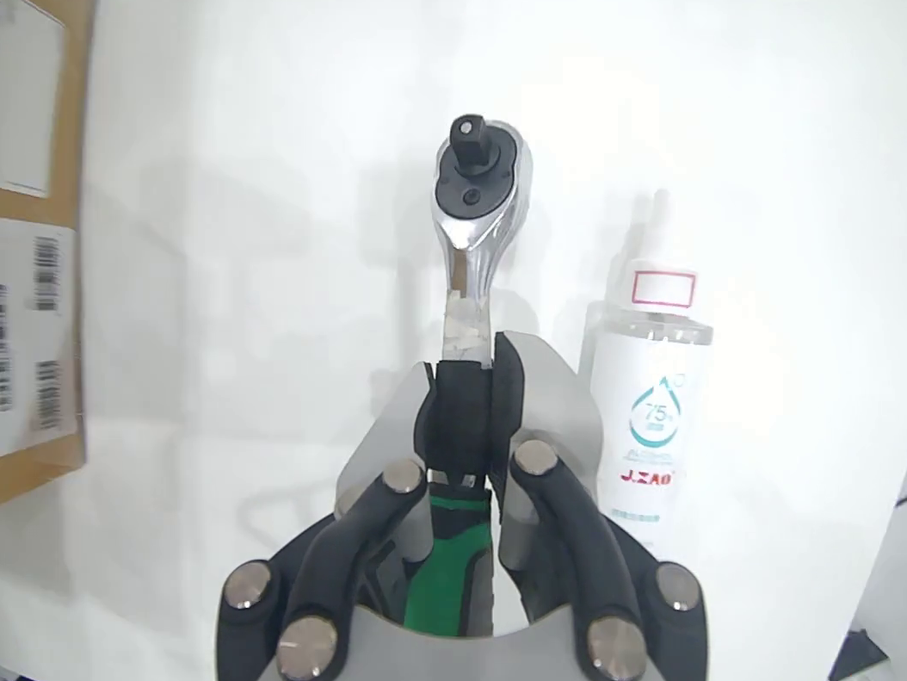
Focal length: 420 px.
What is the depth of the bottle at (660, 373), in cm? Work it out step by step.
True size: about 3.7 cm
Edge pixels: (593, 359), (701, 382)
Apparent size = sqrt((701 - 593)^2 + (382 - 359)^2) = 110 px
Distance from the camera = focal length * true size / apparent size = 420 * 3.7 / 110 = 14.1 cm
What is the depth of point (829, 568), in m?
0.18
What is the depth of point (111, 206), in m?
0.18
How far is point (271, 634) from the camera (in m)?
0.06
